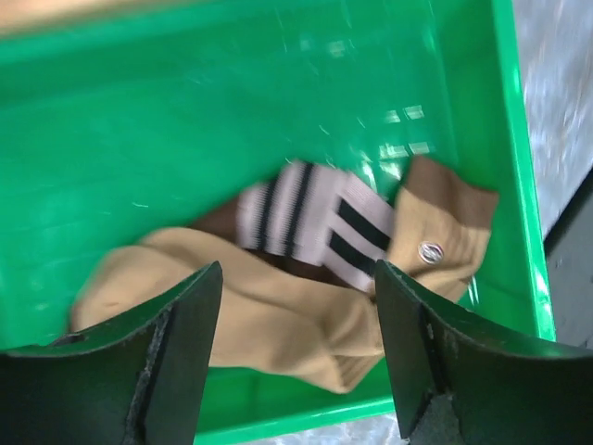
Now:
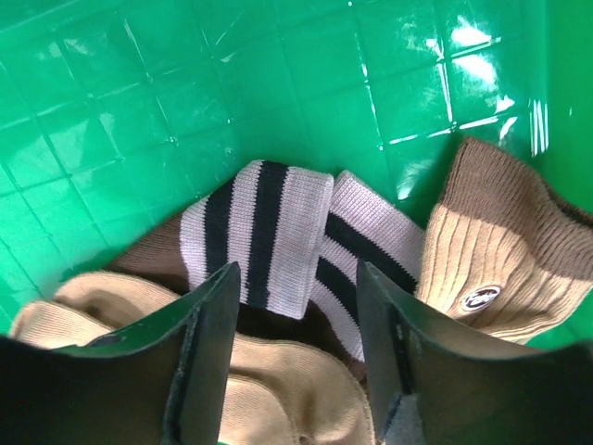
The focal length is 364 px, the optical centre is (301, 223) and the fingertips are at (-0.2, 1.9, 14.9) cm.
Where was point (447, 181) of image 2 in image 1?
[408, 180]
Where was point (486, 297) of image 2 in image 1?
[435, 253]
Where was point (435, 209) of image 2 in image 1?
[400, 196]
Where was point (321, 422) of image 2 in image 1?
[334, 325]
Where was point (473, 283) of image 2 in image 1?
[425, 241]
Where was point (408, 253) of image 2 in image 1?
[384, 222]
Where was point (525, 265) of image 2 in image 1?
[453, 230]
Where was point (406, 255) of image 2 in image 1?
[383, 224]
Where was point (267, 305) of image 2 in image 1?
[295, 254]
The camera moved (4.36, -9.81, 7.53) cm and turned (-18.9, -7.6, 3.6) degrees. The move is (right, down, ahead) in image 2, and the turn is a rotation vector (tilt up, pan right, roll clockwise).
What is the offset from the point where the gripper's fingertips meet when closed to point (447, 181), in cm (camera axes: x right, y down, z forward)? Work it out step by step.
In image 1: (408, 180)
Lens distortion: small
With the camera's turn undone = (408, 180) rotated by (18.9, 7.6, -3.6) degrees = (471, 32)
Disparity in y = 32 - 181 = -149 px
Pixels from centre = 32 - 223 = -191 px
Depth = (focal length * move down - pixels from centre * move ahead) / disparity = (364 * (-9.81) - (-191) * 7.53) / (-149) = (-3570.84 - (-1438.23)) / (-149) = -2132.61 / (-149) = 14.3 cm
Right of the camera = (x - centre x) * depth / focal length = (447 - 301) * 14.3 / 364 = 5.7 cm
Down from the camera = (y - centre y) * depth / focal length = (181 - 223) * 14.3 / 364 = -1.7 cm
From the fingertips = (right, down, depth) - fingertips = (5.7, -1.7, 14.3) - (-0.2, 1.9, 14.9) = (5.9, -3.6, -0.6) cm
If I closed now, would that point be between the fingertips? no
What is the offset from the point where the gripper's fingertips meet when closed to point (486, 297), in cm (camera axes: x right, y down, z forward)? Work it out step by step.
In image 1: (435, 253)
Lens distortion: small
With the camera's turn undone = (435, 253) rotated by (18.9, 7.6, -3.6) degrees = (497, 118)
Disparity in y = 118 - 297 = -179 px
Pixels from centre = 118 - 223 = -105 px
Depth = (focal length * move down - pixels from centre * move ahead) / disparity = (364 * (-9.81) - (-105) * 7.53) / (-179) = (-3570.84 - (-790.65)) / (-179) = -2780.19 / (-179) = 15.5 cm
Right of the camera = (x - centre x) * depth / focal length = (486 - 301) * 15.5 / 364 = 7.9 cm
Down from the camera = (y - centre y) * depth / focal length = (297 - 223) * 15.5 / 364 = 3.2 cm
From the fingertips = (right, down, depth) - fingertips = (7.9, 3.2, 15.5) - (-0.2, 1.9, 14.9) = (8.1, 1.3, 0.6) cm
If I closed now, would that point be between the fingertips? no
